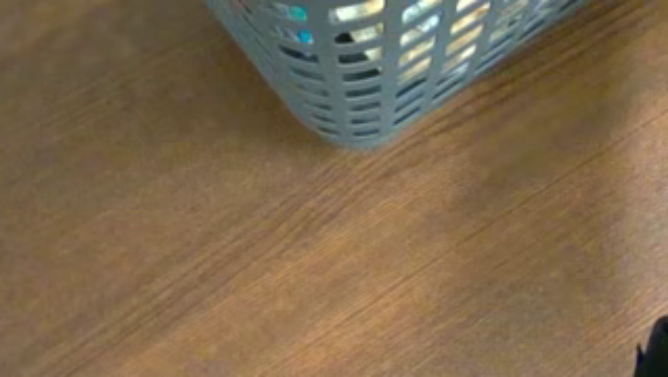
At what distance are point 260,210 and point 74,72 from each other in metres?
0.198

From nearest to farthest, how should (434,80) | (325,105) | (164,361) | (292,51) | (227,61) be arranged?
(292,51) < (325,105) < (434,80) < (164,361) < (227,61)

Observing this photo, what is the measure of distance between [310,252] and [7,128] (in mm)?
260

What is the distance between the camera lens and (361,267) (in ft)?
1.507

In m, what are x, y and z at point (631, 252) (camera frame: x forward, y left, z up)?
(0.449, -0.191, -0.040)

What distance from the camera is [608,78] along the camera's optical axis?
494 mm

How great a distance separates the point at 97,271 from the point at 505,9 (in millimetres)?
319

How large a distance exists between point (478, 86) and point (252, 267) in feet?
0.685

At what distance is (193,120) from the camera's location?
50.9 centimetres

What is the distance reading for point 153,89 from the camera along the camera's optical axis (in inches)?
20.52

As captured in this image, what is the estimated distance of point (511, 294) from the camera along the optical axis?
0.446m

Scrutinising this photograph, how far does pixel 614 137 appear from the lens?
1.569 ft

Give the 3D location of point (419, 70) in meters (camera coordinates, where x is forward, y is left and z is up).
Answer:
(0.384, -0.048, 0.068)

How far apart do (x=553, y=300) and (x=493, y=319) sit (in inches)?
1.58

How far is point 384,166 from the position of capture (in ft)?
1.587

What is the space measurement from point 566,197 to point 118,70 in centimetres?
34.9

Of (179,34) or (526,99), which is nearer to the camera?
(526,99)

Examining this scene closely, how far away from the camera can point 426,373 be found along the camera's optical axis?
0.433m

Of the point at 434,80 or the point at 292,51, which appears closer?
the point at 292,51

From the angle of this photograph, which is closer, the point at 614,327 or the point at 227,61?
the point at 614,327

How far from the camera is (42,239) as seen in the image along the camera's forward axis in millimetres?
483

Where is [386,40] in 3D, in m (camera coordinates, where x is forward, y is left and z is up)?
(0.316, -0.024, 0.070)

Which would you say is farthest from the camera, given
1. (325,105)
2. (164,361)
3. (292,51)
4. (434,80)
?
(164,361)
